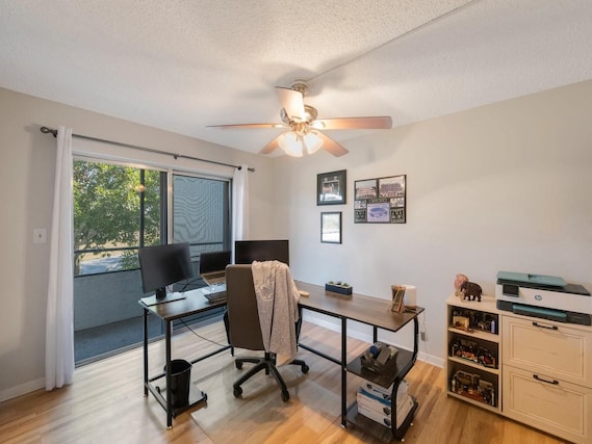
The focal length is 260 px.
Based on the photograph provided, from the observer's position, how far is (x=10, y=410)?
195 centimetres

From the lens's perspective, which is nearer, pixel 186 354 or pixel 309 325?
pixel 186 354

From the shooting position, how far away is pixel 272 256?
111 inches

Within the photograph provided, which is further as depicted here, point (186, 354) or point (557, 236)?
point (186, 354)

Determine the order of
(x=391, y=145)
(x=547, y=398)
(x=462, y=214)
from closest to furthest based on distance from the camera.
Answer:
(x=547, y=398) < (x=462, y=214) < (x=391, y=145)

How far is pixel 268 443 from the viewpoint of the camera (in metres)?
1.67

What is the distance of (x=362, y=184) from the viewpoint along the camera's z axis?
9.99ft

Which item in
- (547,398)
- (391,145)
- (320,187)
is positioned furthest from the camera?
(320,187)

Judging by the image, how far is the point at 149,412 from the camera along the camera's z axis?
77.0 inches

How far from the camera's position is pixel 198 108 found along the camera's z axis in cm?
240

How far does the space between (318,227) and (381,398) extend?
6.96 feet

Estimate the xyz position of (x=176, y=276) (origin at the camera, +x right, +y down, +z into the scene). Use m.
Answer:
(-1.10, 0.50, 2.41)

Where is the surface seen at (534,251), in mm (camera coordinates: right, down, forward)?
(1906, 233, 2054)

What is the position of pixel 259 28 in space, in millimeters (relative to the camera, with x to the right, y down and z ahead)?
(-193, -1033, 1388)

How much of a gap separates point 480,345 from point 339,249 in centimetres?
166

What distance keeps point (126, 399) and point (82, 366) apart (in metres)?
0.79

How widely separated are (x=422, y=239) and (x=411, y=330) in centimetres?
96

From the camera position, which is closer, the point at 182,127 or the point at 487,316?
the point at 487,316

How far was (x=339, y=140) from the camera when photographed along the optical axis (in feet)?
10.6

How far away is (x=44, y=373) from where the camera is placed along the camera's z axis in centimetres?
222

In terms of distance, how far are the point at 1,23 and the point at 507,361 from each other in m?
3.73

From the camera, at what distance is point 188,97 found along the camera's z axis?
7.16 feet

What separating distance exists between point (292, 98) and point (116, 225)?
8.14 ft
